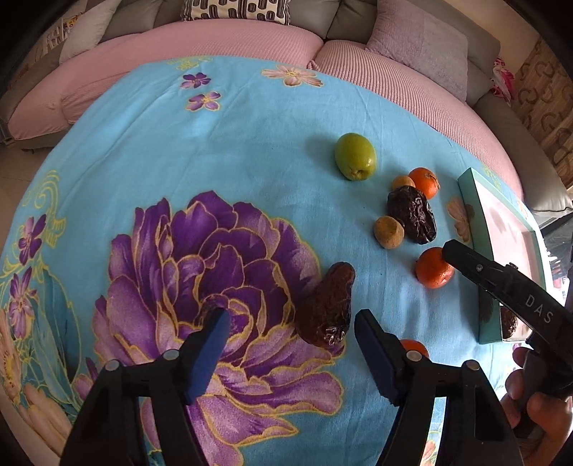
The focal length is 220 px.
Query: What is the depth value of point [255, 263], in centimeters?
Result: Maybe 14.0 cm.
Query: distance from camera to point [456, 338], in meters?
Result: Close to 0.151 m.
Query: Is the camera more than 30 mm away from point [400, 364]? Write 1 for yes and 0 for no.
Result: 1
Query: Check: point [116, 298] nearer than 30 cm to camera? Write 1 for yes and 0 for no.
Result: 1
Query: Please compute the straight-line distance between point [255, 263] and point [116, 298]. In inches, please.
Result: About 3.9 in apart.
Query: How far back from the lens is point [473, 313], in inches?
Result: Maybe 6.5 in.
